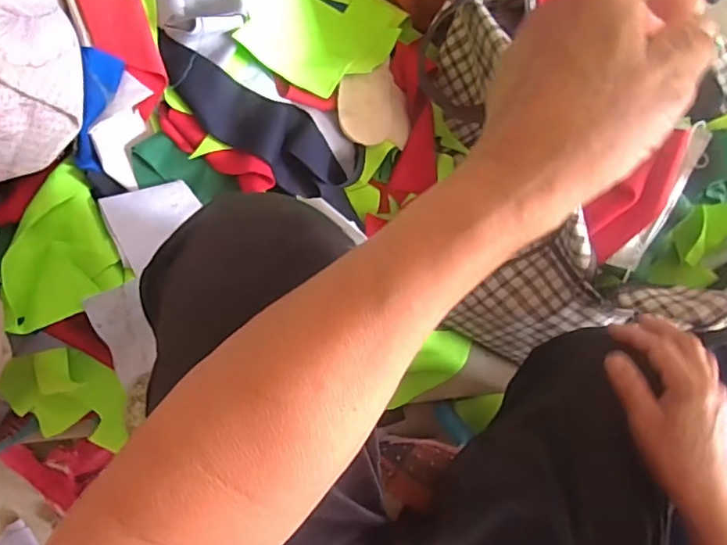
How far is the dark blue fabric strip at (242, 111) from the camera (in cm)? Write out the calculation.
Endpoints: (159, 47), (345, 196)
Real span ≈ 24.8 cm
Span in pixels = √((345 - 159)² + (196 - 47)²) = 238 px
Focal length ≈ 550 px
Distance = focal length · real span / span in pixels = 550 · 24.8 / 238 = 57.3 cm
